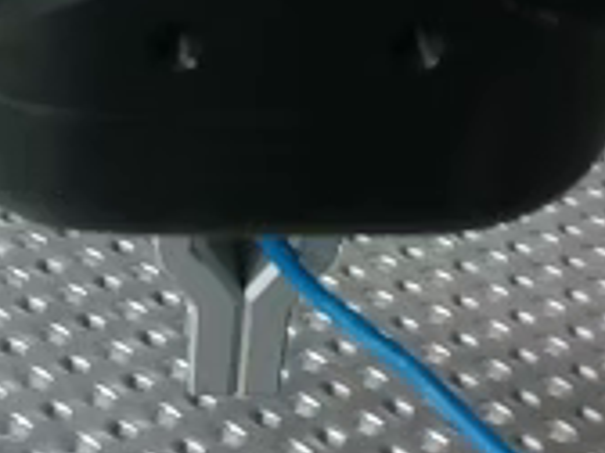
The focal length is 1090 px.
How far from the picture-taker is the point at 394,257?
40.7 centimetres

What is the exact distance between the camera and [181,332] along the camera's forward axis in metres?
0.351

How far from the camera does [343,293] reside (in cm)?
38.4

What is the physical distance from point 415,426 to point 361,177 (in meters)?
0.260

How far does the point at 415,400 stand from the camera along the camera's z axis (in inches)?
13.84

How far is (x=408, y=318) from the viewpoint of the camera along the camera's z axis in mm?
382

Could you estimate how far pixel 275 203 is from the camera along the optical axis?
0.093 meters

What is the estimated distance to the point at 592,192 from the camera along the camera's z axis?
0.475m

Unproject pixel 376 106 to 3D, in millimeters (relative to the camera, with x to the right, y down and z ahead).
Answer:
(6, -9, 87)

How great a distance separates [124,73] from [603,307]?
1.162 feet

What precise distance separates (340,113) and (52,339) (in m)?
0.267

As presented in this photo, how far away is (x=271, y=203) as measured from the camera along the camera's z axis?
0.305 feet

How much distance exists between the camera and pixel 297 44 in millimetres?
82

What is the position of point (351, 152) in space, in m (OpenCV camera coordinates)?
(0.004, -0.006, 0.090)

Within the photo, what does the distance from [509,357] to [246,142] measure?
0.304 m

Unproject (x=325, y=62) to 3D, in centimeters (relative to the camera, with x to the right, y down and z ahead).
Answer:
(0.2, -1.2, 8.4)

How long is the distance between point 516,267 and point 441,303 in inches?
1.67
